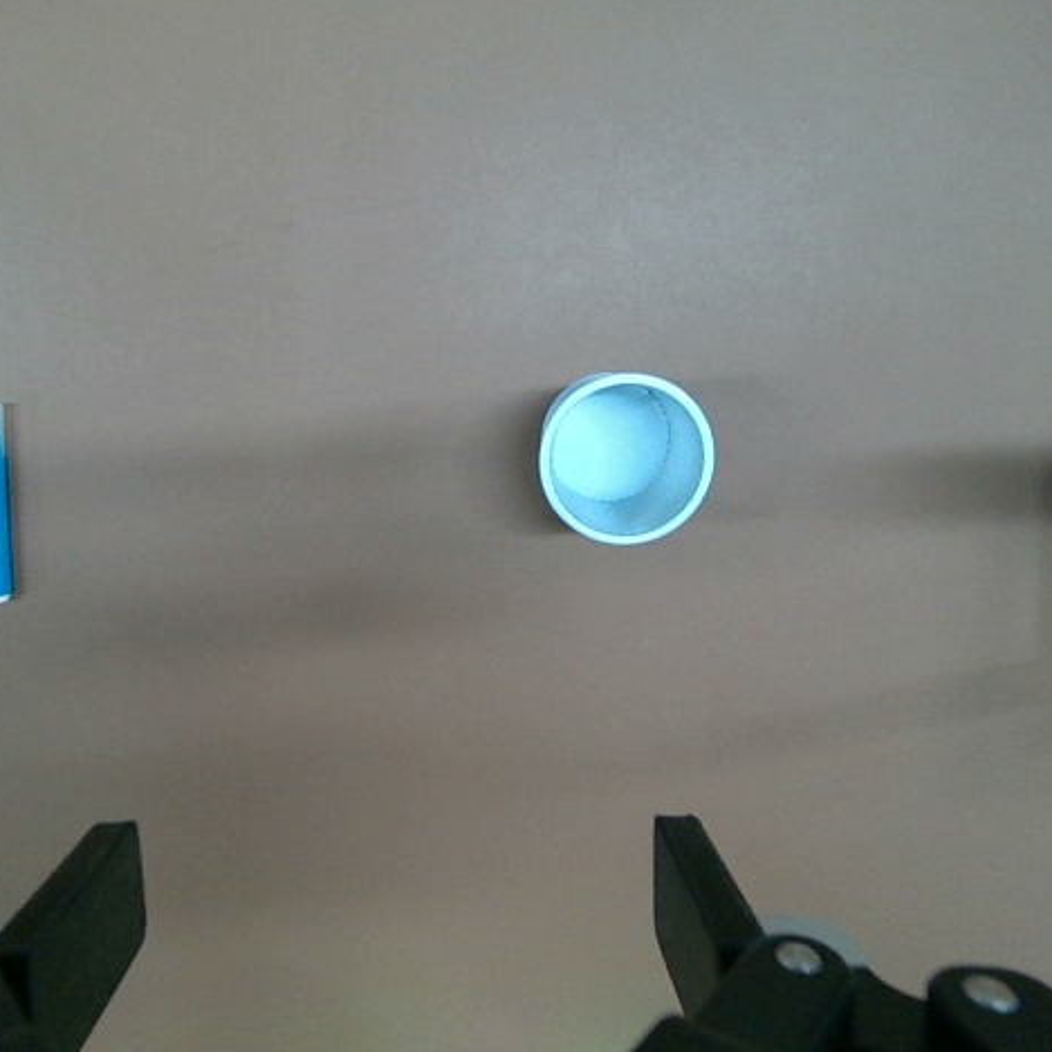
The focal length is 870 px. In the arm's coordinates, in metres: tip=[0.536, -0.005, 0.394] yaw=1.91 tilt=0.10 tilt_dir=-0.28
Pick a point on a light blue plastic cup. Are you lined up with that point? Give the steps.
Light blue plastic cup: at (626, 445)
Going straight down, the gripper lands at: (471, 486)
Gap right in the image ≈ 0.097 m
Gap up in the image ≈ 0.026 m
Image right, in the arm's axes = (cos(yaw), sin(yaw)) = (cos(1.91), sin(1.91)) = (-0.333, 0.943)
Image up, in the arm's axes = (-sin(yaw), cos(yaw)) = (-0.943, -0.333)
Move = gap right * image right + gap up * image up = 0.097 * (-0.333, 0.943) + 0.026 * (-0.943, -0.333) = (-0.057, 0.083) m
Target = tip + move = (0.536, -0.005) + (-0.057, 0.083) = (0.479, 0.078) m
Length of the move = sqrt((-0.057)^2 + 0.083^2) = 0.101 m
Lined up (within 0.02 m)? 0.101 >= 0.02, so no
